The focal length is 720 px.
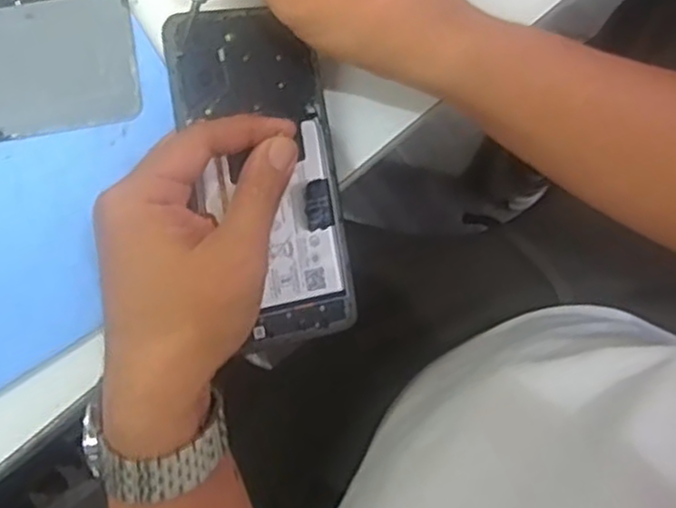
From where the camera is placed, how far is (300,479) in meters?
0.53

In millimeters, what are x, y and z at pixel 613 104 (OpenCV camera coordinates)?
(126, -70, 328)

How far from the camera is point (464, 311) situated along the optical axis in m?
0.55

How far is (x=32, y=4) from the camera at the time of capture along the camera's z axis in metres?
0.36

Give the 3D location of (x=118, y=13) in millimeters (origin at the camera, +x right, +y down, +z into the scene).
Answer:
(-119, -130, 365)

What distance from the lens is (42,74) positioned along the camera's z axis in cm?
36.2

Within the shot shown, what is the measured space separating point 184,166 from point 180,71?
2.08 inches

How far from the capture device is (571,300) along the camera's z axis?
54.6 cm

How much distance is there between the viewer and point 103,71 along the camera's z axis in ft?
1.20

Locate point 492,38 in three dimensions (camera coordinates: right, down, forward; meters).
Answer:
(0.068, -0.096, 0.310)

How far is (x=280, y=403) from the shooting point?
20.84 inches

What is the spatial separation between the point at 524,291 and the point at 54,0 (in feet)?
1.25

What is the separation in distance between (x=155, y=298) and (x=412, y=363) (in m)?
0.28

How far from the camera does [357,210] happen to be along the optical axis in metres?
1.20

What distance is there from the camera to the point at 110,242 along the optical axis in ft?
0.99
